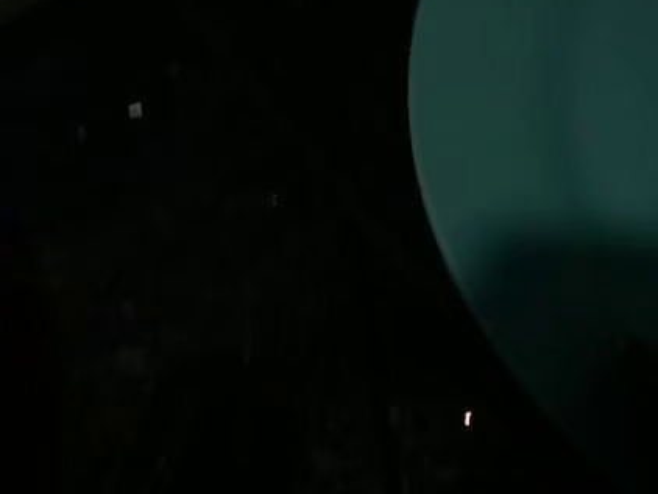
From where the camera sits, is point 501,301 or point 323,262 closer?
point 501,301

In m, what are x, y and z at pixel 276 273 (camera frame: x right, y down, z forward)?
(-0.012, 0.006, 0.148)

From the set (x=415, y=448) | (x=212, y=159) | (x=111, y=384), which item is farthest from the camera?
(x=212, y=159)

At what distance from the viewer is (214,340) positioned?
14.0cm

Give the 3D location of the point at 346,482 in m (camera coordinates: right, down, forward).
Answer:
(0.003, 0.042, 0.112)

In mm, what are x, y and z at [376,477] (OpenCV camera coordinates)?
(9, 41, 111)

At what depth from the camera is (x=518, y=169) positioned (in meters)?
0.131

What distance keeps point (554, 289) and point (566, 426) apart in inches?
1.07

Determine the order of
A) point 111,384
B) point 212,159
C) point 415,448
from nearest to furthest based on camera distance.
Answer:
point 415,448, point 111,384, point 212,159

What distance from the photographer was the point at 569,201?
4.97 inches

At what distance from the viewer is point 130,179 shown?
0.170m

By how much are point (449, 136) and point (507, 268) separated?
1.37 inches

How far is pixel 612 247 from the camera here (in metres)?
0.121

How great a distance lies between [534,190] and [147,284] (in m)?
0.089

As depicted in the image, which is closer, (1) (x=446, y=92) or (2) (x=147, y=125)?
(1) (x=446, y=92)

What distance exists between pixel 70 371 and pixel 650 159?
133 millimetres

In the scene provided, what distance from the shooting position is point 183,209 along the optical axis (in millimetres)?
163

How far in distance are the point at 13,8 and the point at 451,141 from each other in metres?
0.148

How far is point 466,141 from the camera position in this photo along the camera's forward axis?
0.137 metres

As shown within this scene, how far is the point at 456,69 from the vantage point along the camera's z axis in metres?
0.146

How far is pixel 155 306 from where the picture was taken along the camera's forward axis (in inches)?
5.78

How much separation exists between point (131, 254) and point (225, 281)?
0.082 ft

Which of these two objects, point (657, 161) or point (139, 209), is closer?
point (657, 161)
